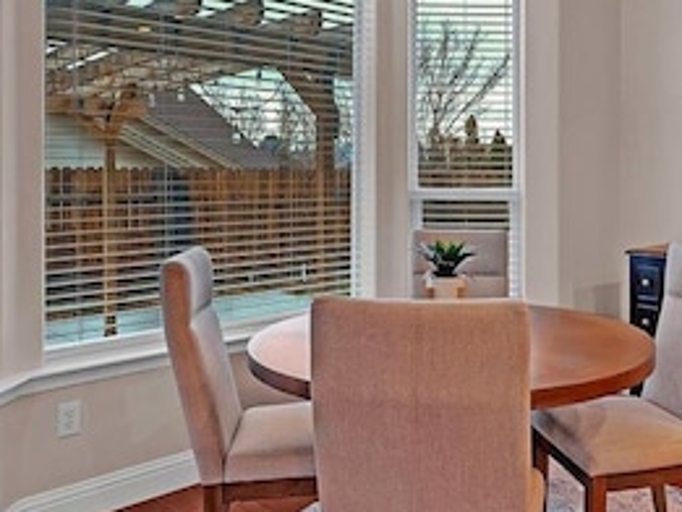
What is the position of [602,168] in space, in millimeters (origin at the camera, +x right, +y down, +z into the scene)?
(1440, -482, 3931)

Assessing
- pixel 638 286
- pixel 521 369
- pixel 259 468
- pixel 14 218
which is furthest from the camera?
pixel 638 286

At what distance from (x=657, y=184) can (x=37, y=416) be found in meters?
3.06

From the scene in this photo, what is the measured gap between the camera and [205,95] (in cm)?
323

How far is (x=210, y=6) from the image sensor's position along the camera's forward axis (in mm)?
3201

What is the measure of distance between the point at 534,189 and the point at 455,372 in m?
2.39

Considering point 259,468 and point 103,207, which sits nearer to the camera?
point 259,468

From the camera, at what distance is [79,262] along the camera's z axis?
3013mm

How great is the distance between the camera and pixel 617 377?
181cm

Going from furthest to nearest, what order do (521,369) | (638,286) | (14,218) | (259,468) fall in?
(638,286) → (14,218) → (259,468) → (521,369)

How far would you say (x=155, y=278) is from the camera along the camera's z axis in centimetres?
320

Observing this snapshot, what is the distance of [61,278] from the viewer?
2.97 meters

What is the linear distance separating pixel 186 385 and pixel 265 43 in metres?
1.82

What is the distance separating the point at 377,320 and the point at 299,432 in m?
0.83

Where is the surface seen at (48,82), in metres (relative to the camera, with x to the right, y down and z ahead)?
(-1.05, -0.65, 2.87)

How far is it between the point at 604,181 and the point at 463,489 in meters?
2.78

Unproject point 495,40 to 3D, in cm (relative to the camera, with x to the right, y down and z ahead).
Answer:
(81, -113, 374)

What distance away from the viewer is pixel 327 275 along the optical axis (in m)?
3.75

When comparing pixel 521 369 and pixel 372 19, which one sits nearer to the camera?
pixel 521 369

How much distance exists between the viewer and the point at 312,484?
7.12 feet

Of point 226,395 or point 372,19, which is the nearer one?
point 226,395

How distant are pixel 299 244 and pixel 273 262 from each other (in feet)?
0.52

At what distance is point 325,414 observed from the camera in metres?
1.64
